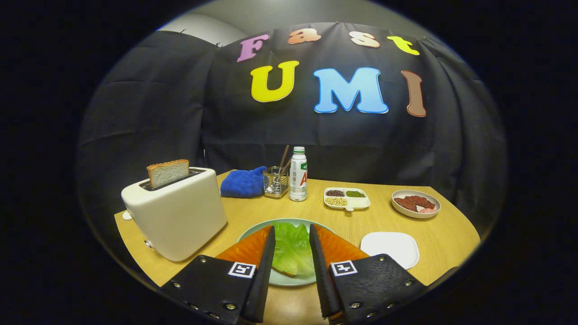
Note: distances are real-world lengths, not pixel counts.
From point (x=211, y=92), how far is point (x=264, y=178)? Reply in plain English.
In the real scene, point (x=211, y=92) and point (x=264, y=178) are separated by 86cm, point to point.
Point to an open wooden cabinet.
This photo doesn't show any open wooden cabinet.
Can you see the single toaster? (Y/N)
Y.
